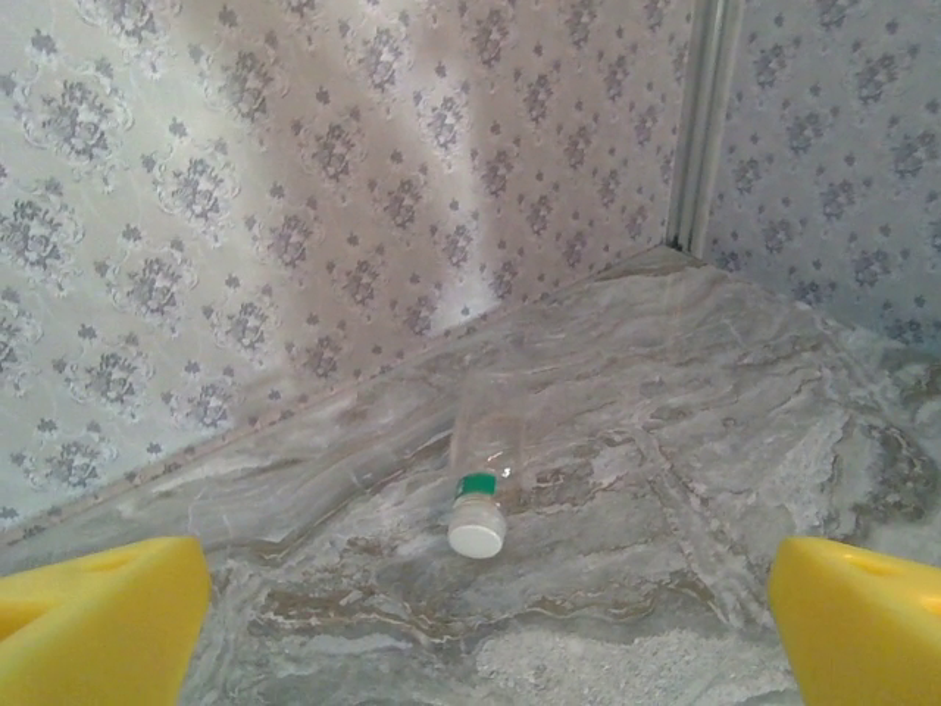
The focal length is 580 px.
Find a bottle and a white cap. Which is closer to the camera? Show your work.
Bottle: pixel (491, 415), depth ≈ 54.8 cm
White cap: pixel (478, 525), depth ≈ 39.6 cm
Depths: 39.6 < 54.8
Closer: white cap
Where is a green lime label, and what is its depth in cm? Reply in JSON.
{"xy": [481, 484], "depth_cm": 42.1}
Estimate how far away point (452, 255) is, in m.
0.627
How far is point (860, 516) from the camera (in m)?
0.431
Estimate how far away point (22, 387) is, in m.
0.440
